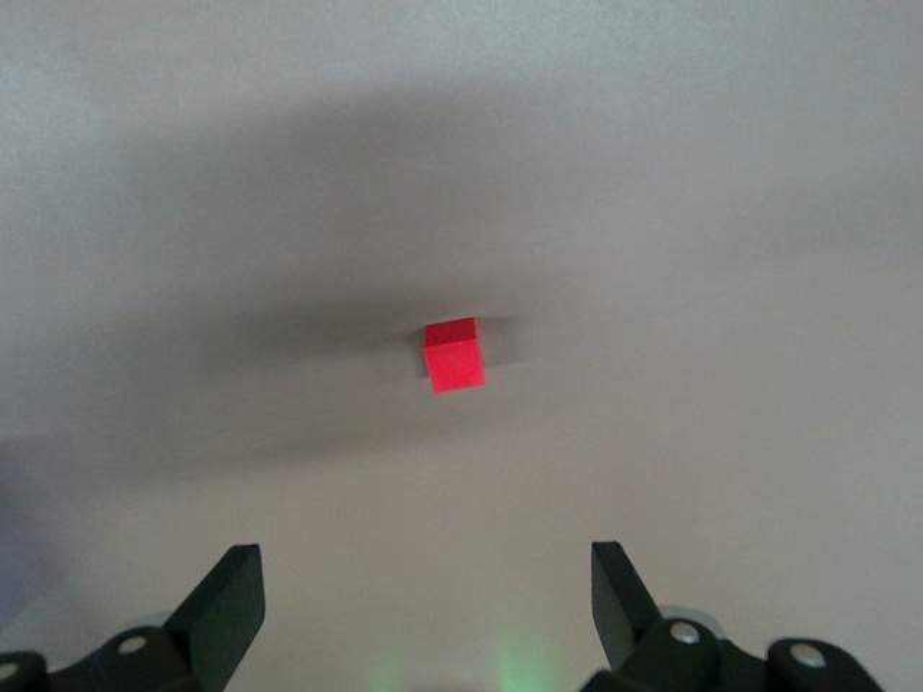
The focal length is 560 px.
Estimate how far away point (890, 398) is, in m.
0.422
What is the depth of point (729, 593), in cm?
52.2
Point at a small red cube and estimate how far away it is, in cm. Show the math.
Location: (450, 345)
Edges: (447, 321), (459, 388)
Span in pixels = √((459 - 447)² + (388 - 321)²) = 68 px
Real span ≈ 4.6 cm
Distance = focal length × real span / span in pixels = 560 × 4.6 / 68 = 37.9 cm
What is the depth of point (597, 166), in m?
0.339
